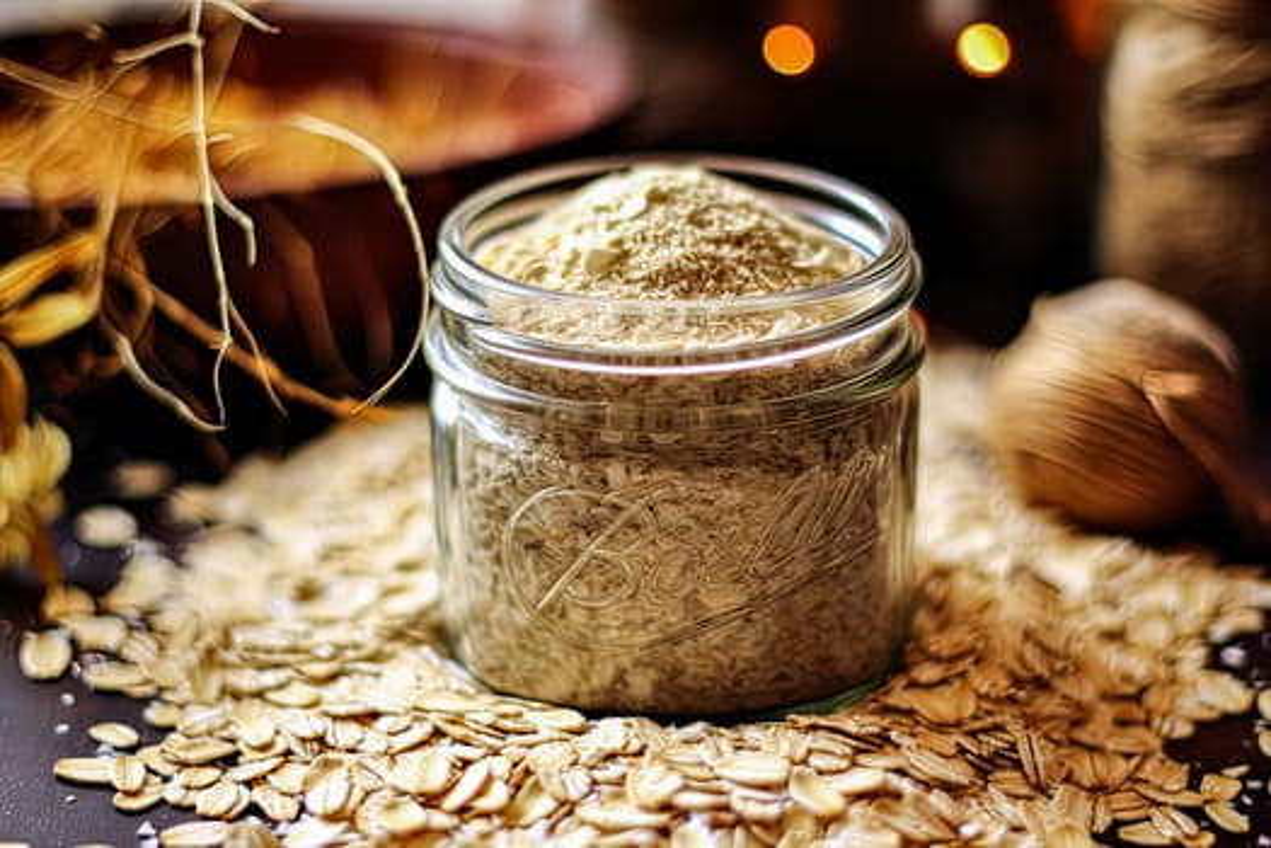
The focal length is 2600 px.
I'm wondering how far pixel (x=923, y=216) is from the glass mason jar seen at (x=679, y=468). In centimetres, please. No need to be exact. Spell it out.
nineteen centimetres
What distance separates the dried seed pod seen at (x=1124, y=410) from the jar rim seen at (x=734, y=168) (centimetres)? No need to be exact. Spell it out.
eight centimetres
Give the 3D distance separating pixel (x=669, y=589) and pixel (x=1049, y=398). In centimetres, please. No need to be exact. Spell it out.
ten centimetres
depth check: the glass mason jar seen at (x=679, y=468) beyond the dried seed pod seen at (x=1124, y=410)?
no
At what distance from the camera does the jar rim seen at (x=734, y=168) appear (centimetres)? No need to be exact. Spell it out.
forty-five centimetres
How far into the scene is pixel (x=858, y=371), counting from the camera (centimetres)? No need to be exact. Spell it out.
forty centimetres
